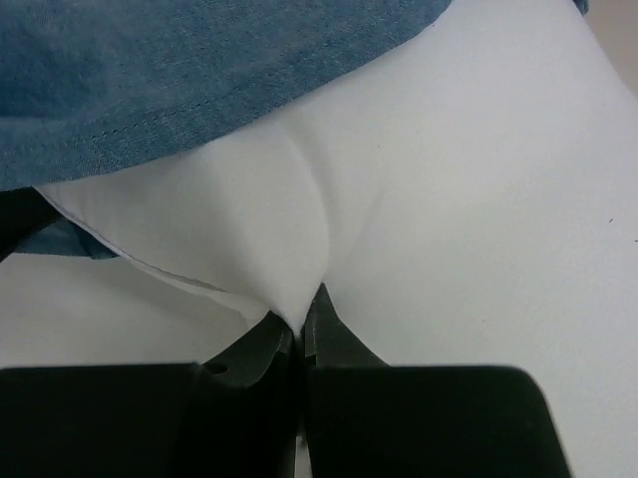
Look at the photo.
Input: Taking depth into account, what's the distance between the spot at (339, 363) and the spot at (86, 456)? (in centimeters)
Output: 5 centimeters
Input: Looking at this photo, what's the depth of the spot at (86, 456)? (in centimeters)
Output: 3 centimeters
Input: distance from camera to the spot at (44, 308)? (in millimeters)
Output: 263 millimeters
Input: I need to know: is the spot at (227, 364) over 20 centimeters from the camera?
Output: No
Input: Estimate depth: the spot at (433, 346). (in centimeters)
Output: 22 centimeters
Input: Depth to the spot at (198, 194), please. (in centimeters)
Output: 14 centimeters
